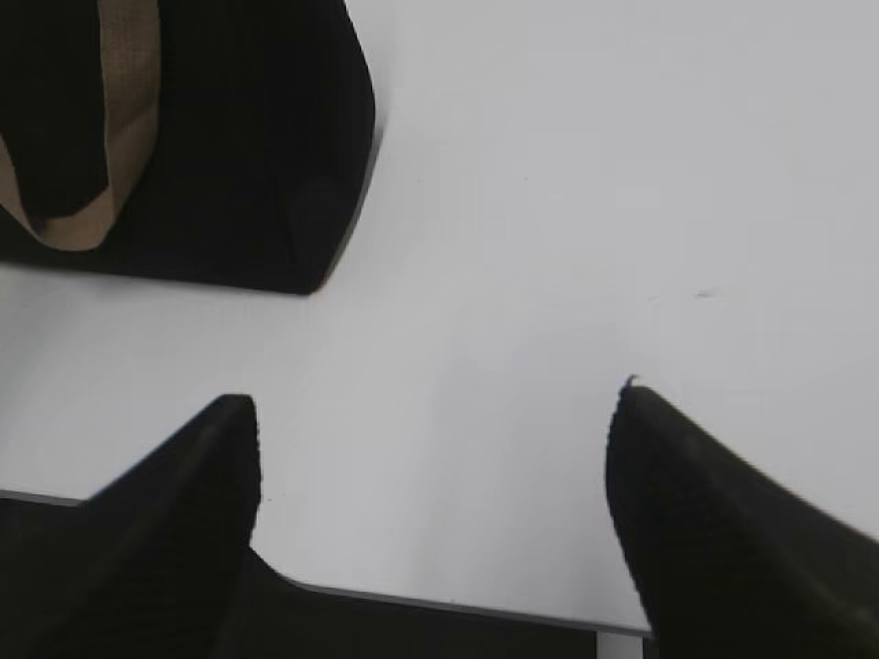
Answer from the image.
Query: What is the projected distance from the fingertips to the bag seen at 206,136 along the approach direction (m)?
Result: Around 0.244 m forward.
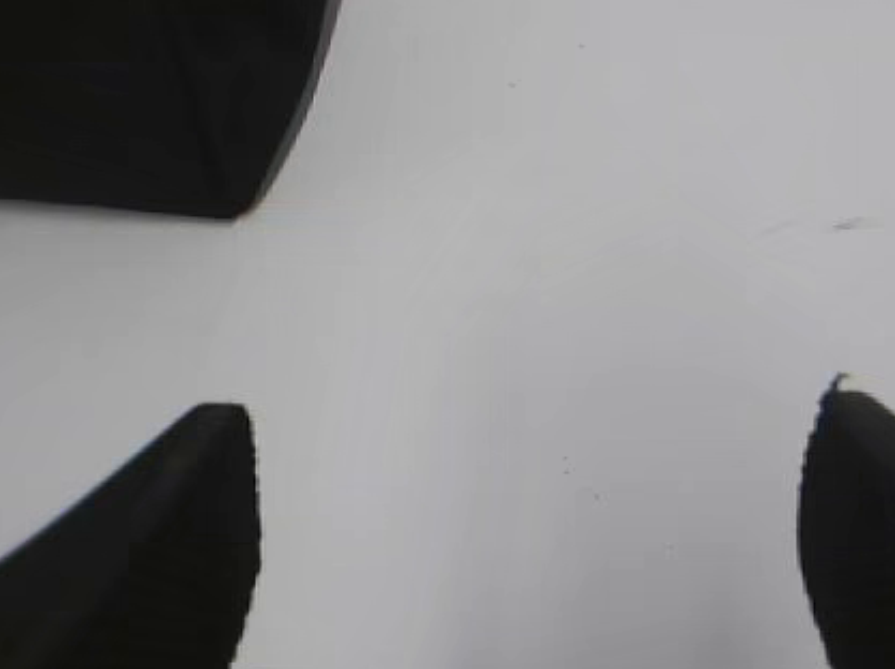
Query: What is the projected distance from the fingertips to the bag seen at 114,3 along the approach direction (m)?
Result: Around 0.240 m forward.
